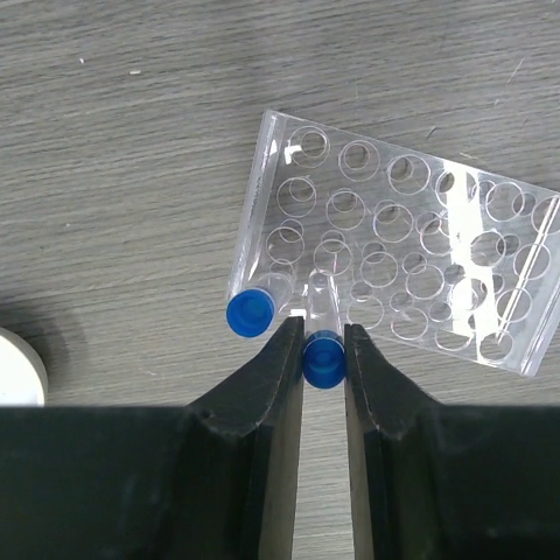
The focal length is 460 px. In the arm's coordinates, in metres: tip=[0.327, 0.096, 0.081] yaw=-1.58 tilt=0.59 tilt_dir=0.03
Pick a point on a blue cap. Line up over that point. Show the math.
Blue cap: pixel (251, 309)
Where the gripper would land: (323, 334)
Gap right in the image ≈ -0.020 m
Gap up in the image ≈ 0.015 m
Image right, in the arm's axes = (cos(yaw), sin(yaw)) = (cos(-1.58), sin(-1.58)) = (-0.009, -1.000)
Image up, in the arm's axes = (-sin(yaw), cos(yaw)) = (1.000, -0.009)
Move = gap right · image right + gap up · image up = -0.020 · (-0.009, -1.000) + 0.015 · (1.000, -0.009) = (0.015, 0.020) m
Goal = tip + move = (0.327, 0.096) + (0.015, 0.020) = (0.342, 0.116) m
Length of the move = √(0.015² + 0.020²) = 0.025 m
Lined up before moving (within 0.02 m)? 0.025 ≥ 0.02, so no
